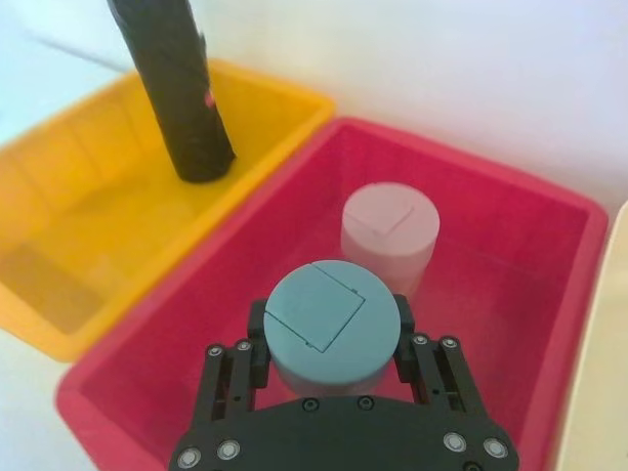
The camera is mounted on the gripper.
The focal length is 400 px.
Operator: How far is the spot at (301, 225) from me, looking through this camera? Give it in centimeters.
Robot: About 28.6cm.
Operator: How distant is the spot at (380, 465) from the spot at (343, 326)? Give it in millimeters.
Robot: About 61mm.
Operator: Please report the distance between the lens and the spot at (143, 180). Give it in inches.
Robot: About 13.7in.
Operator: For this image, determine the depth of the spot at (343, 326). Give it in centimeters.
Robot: About 15.1cm.
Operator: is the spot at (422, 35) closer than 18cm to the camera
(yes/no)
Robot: No.
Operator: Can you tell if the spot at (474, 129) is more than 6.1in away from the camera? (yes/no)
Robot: Yes.
